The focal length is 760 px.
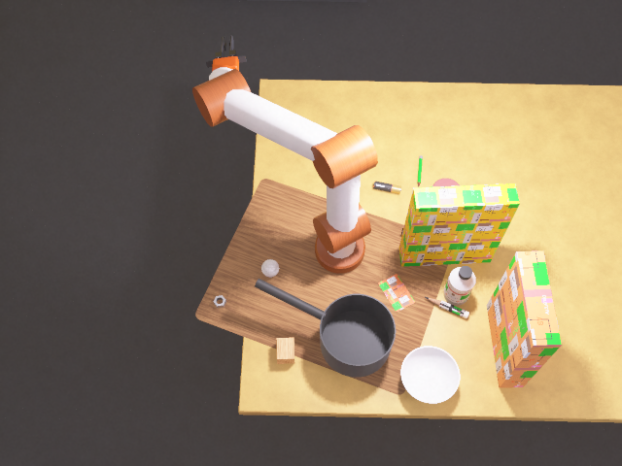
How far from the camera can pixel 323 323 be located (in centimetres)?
172.7

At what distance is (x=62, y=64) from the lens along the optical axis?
9.924ft

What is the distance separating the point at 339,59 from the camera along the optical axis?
9.978ft

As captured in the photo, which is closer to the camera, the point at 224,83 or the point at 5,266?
the point at 224,83

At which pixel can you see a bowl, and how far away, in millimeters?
(430, 374), 1727 millimeters

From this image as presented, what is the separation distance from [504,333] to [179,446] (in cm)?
116.3

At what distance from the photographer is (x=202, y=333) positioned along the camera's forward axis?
2.50 meters

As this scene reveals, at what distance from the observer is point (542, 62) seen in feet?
9.97

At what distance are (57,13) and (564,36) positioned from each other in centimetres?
210.0

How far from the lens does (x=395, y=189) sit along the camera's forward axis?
6.350ft

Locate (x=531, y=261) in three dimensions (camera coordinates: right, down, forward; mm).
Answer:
(448, 58, 1537)

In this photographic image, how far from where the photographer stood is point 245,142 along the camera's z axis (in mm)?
2856

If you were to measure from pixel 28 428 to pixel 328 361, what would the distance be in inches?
46.05

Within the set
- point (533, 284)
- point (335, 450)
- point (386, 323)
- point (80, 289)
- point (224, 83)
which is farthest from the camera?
point (80, 289)

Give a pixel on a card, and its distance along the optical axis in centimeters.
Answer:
[397, 292], 182.3 centimeters

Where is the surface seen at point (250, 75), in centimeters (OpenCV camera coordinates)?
(-24.2, -62.8, 300.3)

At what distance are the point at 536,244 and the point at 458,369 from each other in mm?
412

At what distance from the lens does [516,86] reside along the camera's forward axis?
2112mm
